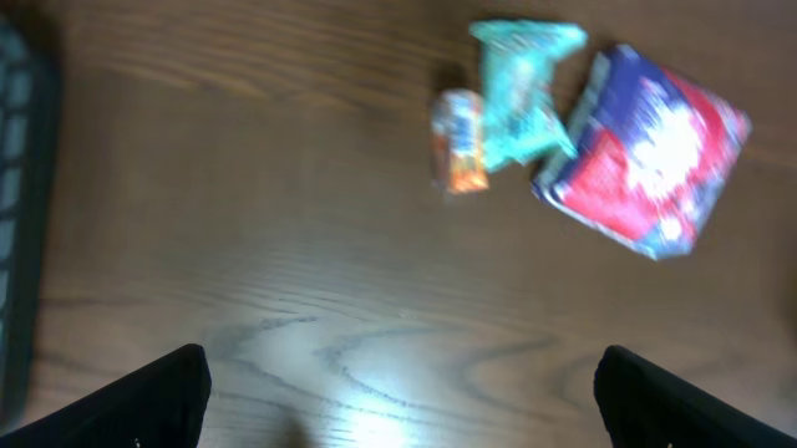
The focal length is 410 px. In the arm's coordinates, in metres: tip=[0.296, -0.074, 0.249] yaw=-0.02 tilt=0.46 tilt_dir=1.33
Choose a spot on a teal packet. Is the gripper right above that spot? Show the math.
Teal packet: at (527, 44)
Going straight down, the gripper lands at: (368, 261)
Gap right in the picture ≈ 0.123 m
Gap up in the picture ≈ 0.175 m
Picture right, in the arm's axes = (cos(yaw), sin(yaw)) = (cos(-0.02), sin(-0.02)) = (1.000, -0.020)
Picture up, in the arm's axes = (-sin(yaw), cos(yaw)) = (0.020, 1.000)
Move = gap right × picture right + gap up × picture up = 0.123 × (1.000, -0.020) + 0.175 × (0.020, 1.000) = (0.127, 0.173) m
Target = tip + move = (0.296, -0.074) + (0.127, 0.173) = (0.423, 0.099) m
Distance to move = √(0.127² + 0.173²) = 0.215 m
Lined up (within 0.02 m)? 0.215 ≥ 0.02, so no
